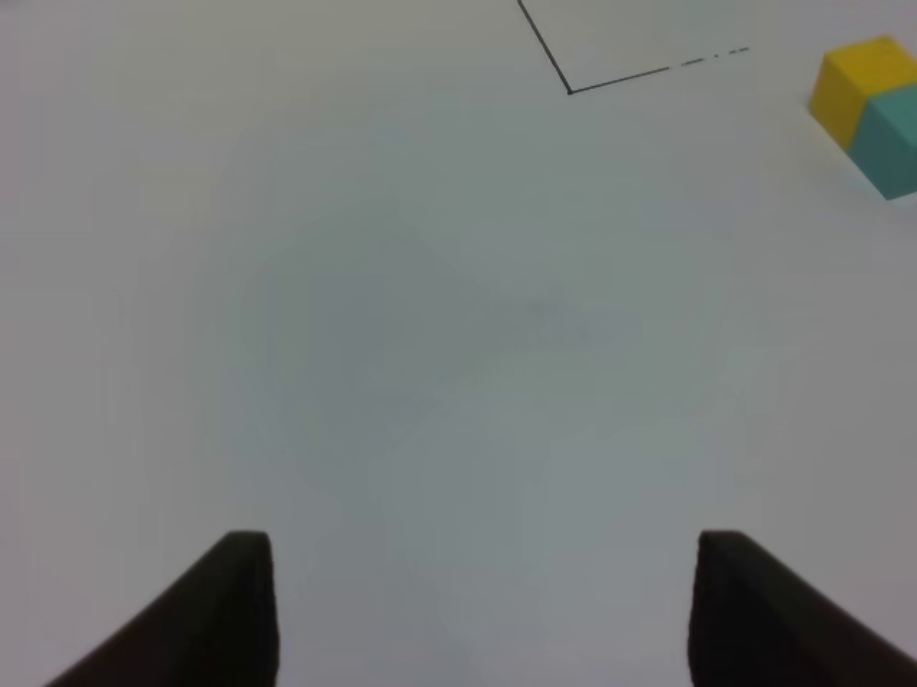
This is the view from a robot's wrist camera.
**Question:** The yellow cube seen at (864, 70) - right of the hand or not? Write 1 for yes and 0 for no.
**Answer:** 1

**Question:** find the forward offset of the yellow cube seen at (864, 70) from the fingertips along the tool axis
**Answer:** Estimated 39.4 cm.

